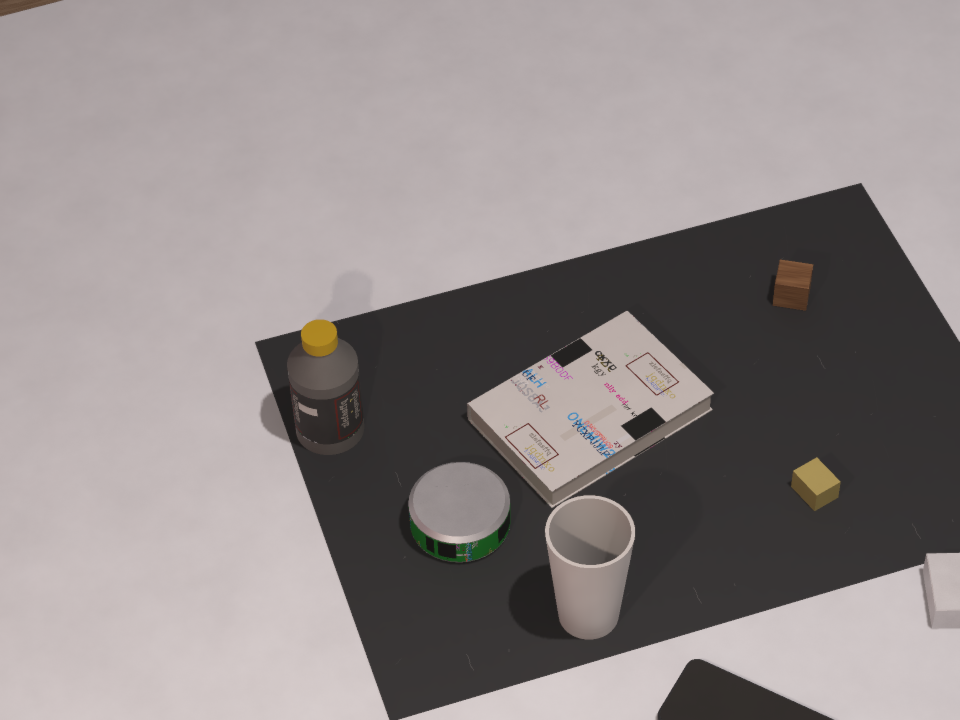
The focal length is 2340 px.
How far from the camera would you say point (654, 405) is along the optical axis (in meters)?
2.024

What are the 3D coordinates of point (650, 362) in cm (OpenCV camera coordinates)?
(15.0, 0.2, 205.5)

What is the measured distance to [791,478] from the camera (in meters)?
1.998

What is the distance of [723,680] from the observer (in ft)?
6.102

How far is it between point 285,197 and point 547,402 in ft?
1.219

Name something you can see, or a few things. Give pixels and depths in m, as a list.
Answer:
- cup [589,543]: 1.884 m
- book [589,408]: 2.023 m

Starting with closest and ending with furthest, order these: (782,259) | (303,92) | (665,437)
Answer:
(665,437) → (782,259) → (303,92)

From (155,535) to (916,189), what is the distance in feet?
2.603

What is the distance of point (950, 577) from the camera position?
189.6cm

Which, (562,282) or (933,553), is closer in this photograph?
(933,553)

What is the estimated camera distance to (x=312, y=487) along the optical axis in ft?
6.578

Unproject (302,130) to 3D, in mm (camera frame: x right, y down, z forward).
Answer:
(-174, -225, 2291)

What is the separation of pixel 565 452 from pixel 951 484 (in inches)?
12.99

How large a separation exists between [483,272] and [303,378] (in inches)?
10.63

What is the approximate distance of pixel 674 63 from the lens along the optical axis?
7.677ft

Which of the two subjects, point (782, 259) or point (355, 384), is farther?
point (782, 259)

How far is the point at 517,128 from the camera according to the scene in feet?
7.498

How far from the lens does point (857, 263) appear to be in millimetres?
2157
